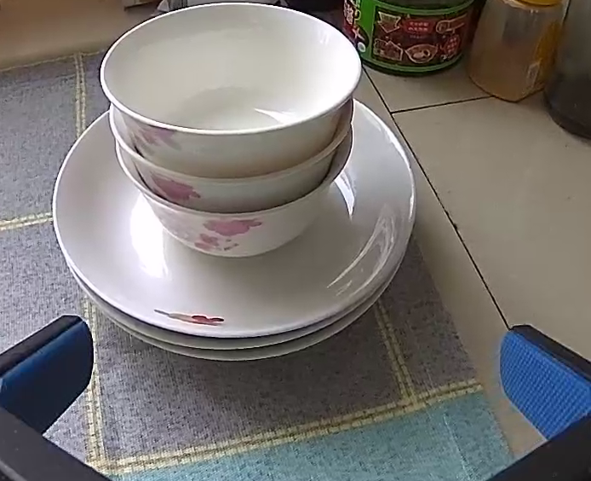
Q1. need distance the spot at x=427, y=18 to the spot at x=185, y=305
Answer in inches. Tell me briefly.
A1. The distance is about 9.9 inches.

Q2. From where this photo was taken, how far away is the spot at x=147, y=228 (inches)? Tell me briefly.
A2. Somewhere near 13.0 inches.

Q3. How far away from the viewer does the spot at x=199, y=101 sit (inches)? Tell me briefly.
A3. Approximately 12.1 inches.

